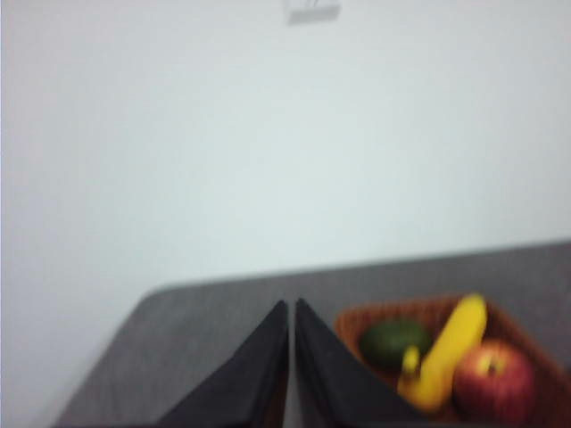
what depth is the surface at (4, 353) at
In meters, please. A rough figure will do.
About 0.78 meters
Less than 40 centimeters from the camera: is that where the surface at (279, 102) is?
No
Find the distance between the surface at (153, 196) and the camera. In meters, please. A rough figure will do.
About 0.72 meters
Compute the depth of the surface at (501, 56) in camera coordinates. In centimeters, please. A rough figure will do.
About 69 centimeters
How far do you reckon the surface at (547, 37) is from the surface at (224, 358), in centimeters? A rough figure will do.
About 73 centimeters
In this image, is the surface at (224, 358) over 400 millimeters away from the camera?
Yes
